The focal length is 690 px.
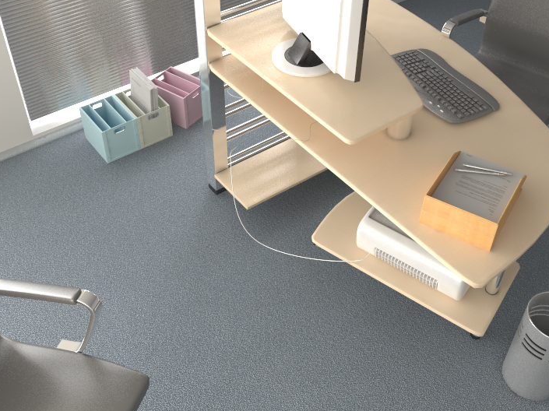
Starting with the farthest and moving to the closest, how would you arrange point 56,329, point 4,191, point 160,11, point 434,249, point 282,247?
point 160,11 → point 4,191 → point 282,247 → point 56,329 → point 434,249

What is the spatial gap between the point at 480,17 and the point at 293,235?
1336 mm

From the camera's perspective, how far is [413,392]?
253cm

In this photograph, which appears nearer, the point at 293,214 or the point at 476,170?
the point at 476,170

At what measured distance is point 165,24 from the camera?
3.64 meters

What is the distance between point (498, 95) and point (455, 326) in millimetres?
914

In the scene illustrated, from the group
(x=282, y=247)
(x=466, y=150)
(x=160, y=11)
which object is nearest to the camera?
(x=466, y=150)

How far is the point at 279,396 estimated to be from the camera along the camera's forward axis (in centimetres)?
251

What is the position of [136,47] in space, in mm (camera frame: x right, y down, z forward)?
(-724, -833, 3608)

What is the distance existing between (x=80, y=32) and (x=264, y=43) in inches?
49.1

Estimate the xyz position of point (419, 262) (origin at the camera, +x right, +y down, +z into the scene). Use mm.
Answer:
(512, 202, 2443)

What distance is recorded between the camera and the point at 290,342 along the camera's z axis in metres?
2.68

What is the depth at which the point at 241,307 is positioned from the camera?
2789mm

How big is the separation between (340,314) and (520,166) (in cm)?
92

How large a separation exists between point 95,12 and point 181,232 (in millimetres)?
1184

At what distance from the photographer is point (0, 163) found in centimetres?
339

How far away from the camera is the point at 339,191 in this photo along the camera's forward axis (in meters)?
3.27

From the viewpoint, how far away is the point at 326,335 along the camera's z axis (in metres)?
2.70

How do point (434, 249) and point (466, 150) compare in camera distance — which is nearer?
point (434, 249)

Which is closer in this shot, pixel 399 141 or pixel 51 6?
pixel 399 141

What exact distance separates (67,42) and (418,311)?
6.82 ft

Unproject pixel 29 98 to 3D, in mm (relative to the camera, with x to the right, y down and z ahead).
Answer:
(-1209, -528, 3401)

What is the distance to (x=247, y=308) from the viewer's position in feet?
9.13
